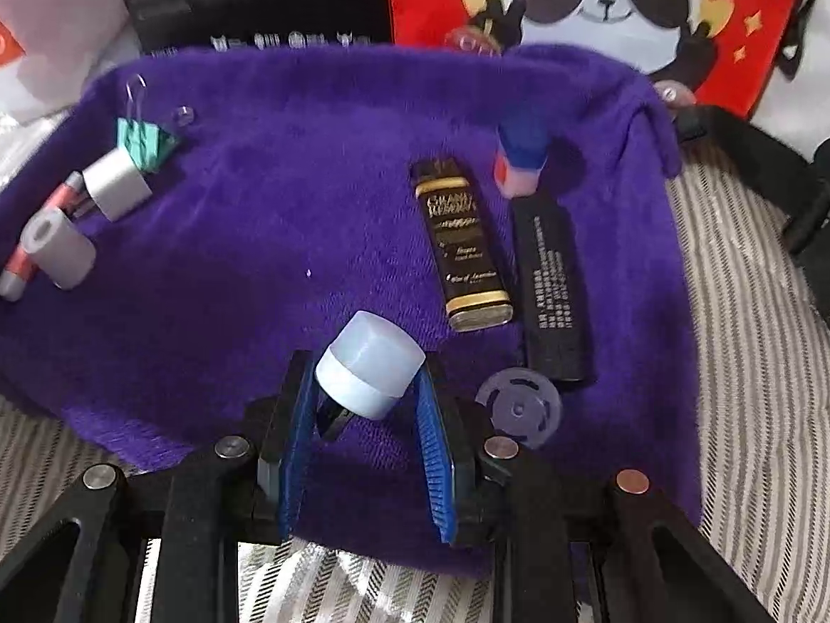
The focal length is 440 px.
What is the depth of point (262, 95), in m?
0.236
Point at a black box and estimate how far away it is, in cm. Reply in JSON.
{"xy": [554, 282], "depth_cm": 14.3}
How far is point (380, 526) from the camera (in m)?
0.109
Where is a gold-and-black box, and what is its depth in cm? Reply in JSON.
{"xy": [462, 244], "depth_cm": 15.9}
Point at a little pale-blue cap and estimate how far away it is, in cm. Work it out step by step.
Location: (372, 362)
Opposite edges: (339, 405), (399, 327)
Apparent size = √((399 − 339)² + (405 − 327)²) = 98 px
Actual size ≈ 2.4 cm
Depth = focal length × actual size / apparent size = 440 × 2.4 / 98 = 10.8 cm
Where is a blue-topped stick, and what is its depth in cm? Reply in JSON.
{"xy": [522, 157], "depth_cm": 15.7}
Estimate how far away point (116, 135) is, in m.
0.250
